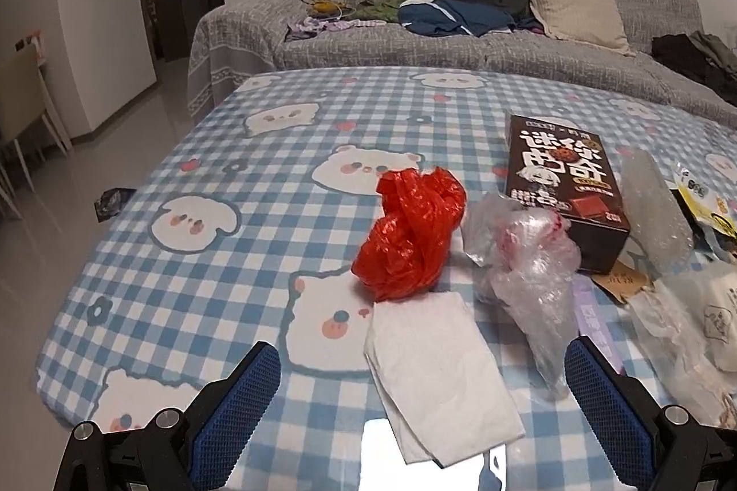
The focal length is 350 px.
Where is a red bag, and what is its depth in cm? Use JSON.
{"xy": [401, 259], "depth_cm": 19.1}
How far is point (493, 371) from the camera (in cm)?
18.3
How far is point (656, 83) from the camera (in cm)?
91.4
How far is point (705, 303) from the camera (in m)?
0.18
